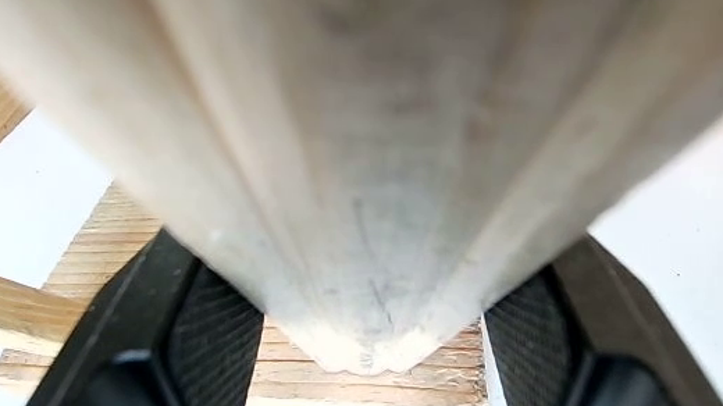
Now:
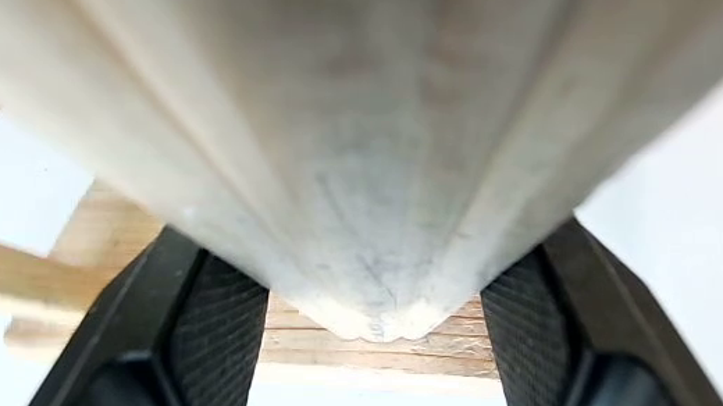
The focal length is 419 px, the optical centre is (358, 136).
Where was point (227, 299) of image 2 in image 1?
on the gripper
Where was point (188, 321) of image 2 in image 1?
on the gripper
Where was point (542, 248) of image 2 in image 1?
on the gripper
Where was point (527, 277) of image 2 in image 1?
on the gripper
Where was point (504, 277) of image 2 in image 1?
on the gripper
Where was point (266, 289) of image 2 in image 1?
on the gripper
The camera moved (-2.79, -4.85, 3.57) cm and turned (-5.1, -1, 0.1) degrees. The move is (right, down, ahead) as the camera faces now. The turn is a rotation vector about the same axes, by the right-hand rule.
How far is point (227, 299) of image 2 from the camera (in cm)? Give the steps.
In image 1: it moves with the camera, so can't triangulate
Estimated depth ≈ 6.8 cm
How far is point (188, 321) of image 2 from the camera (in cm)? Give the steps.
In image 1: it moves with the camera, so can't triangulate
Estimated depth ≈ 5.9 cm
